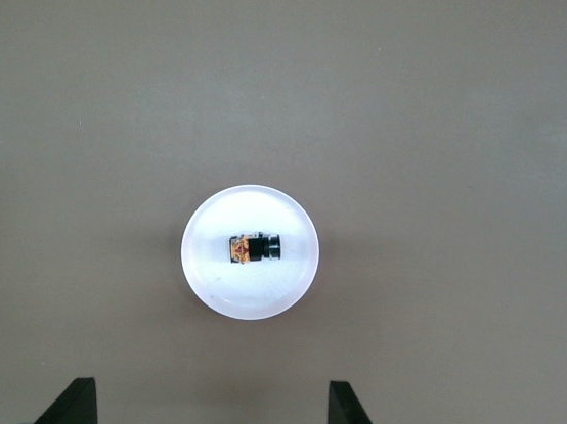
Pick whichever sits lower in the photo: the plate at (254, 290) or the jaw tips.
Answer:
The jaw tips.
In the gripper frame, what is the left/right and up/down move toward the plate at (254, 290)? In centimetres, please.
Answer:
Right by 3.2 centimetres and down by 4.7 centimetres.
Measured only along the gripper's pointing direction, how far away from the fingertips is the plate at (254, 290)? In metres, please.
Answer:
0.391 metres.
